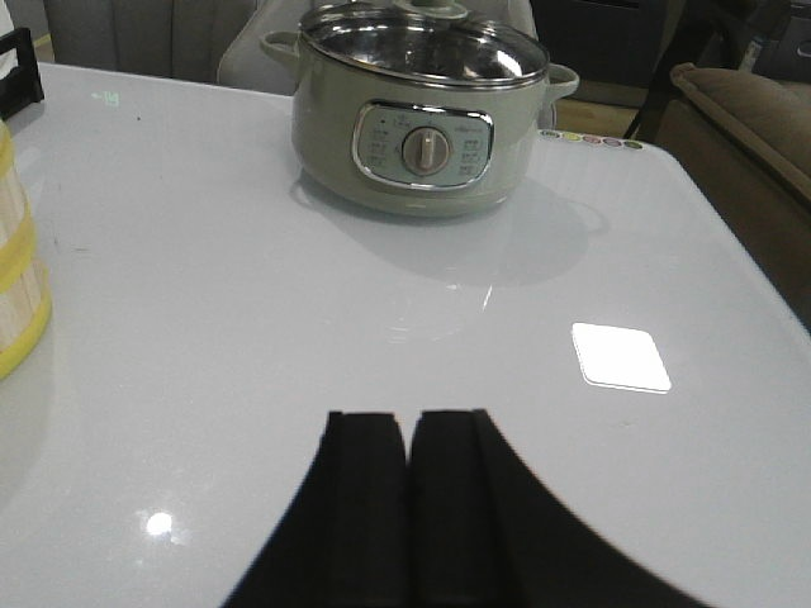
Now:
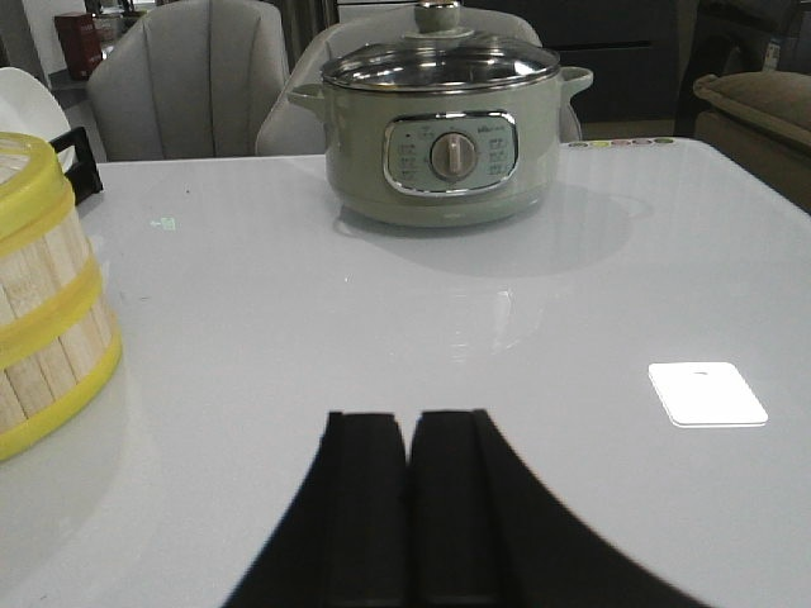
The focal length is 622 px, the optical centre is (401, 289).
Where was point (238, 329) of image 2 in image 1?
[179, 305]
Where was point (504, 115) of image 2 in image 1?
[484, 117]
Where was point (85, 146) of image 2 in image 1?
[28, 47]
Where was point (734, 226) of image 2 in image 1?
[681, 258]
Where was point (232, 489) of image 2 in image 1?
[155, 497]
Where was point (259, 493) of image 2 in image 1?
[182, 505]
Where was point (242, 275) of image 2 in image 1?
[189, 237]
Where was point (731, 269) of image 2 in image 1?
[670, 308]
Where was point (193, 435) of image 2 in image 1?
[119, 427]
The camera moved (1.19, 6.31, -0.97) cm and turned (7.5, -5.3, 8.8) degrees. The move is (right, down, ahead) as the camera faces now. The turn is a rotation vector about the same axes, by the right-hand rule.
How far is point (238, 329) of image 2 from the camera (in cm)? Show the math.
In image 1: (179, 305)
Lens distortion: small
Corrected for the turn = (179, 305) rotated by (-7.5, 5.3, -8.8) degrees = (250, 415)
Parallax in y = 415 - 329 = 86 px
Pixels from centre = 415 - 289 = 126 px
Depth = (focal length * move down - pixels from centre * move ahead) / parallax = (622 * 6.31 - 126 * (-0.97)) / 86 = (3924.82 - (-122.22)) / 86 = 4047.04 / 86 = 47.1 cm
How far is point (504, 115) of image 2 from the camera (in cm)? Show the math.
In image 1: (484, 117)
Lens distortion: small
Corrected for the turn = (484, 117) rotated by (-7.5, 5.3, -8.8) degrees = (519, 185)
Parallax in y = 185 - 115 = 70 px
Pixels from centre = 185 - 289 = -104 px
Depth = (focal length * move down - pixels from centre * move ahead) / parallax = (622 * 6.31 - (-104) * (-0.97)) / 70 = (3924.82 - 100.88) / 70 = 3823.94 / 70 = 54.6 cm
